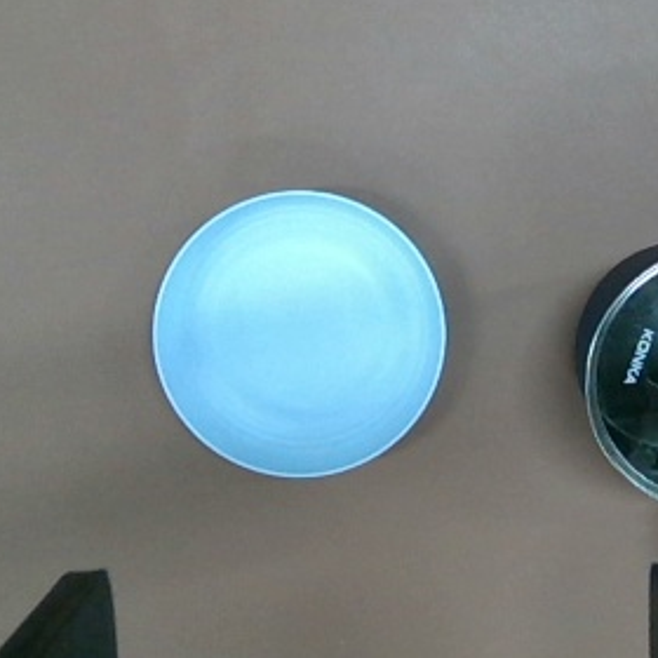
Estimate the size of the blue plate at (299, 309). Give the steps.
Actual span ≈ 20.0 cm
Edges: (153, 333), (445, 333)
Apparent span = 445 - 153 = 292 px
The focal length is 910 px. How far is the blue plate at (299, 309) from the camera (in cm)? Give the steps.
Distance = focal length × actual span / apparent span = 910 × 20.0 / 292 = 62.3 cm
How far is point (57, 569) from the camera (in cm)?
66.6
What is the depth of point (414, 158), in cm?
63.6
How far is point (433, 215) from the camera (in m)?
0.64
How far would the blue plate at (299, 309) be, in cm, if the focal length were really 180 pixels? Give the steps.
Distance = focal length × actual span / apparent span = 180 × 20.0 / 292 = 12.3 cm
